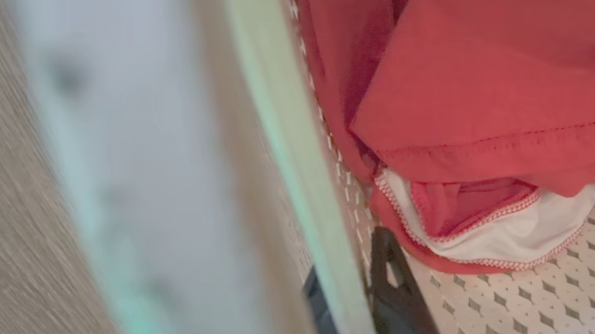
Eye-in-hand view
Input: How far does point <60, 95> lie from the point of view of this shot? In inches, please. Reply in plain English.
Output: Seen from the camera, point <60, 95> lies at a depth of 9.1 inches.
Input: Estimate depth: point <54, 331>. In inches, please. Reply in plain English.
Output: Point <54, 331> has a depth from the camera of 11.2 inches.
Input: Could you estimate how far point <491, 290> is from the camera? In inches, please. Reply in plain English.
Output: Point <491, 290> lies at roughly 5.7 inches from the camera.
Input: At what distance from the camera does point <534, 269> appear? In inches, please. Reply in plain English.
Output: The depth of point <534, 269> is 5.8 inches.
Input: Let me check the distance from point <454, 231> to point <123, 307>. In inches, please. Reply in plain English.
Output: The segment joining point <454, 231> and point <123, 307> has a length of 9.2 inches.
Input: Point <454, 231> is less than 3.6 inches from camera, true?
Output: Nope.
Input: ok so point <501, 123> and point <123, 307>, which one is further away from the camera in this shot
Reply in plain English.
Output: Between point <501, 123> and point <123, 307>, the greater distance from the camera belongs to point <123, 307>.
